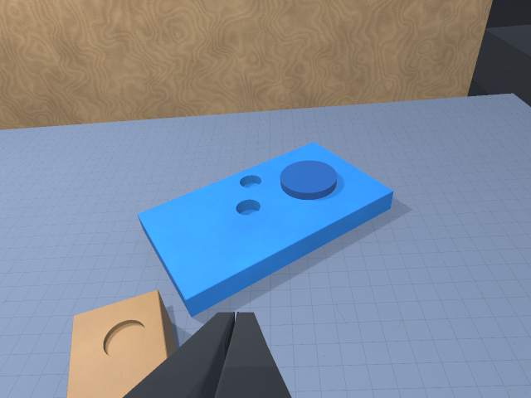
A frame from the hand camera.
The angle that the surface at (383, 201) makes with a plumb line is 1°.
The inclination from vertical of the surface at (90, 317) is 90°.
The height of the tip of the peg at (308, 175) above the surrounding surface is 0.8 centimeters.
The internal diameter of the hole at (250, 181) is 2.1 centimeters.
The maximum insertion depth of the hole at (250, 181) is 0.9 centimeters.
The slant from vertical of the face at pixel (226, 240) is 90°.
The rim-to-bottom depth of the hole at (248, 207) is 1.2 centimeters.
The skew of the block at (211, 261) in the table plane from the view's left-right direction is 32°.
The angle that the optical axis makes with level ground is 38°.
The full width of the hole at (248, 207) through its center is 2.1 centimeters.
